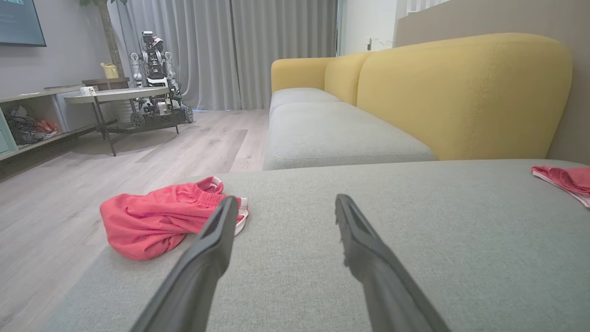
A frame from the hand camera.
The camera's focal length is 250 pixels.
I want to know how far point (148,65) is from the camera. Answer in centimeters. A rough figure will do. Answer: about 262 cm
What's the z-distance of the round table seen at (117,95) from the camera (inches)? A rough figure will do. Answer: about 72 in
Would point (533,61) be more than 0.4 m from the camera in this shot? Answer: yes
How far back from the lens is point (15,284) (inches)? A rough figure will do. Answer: about 30 in
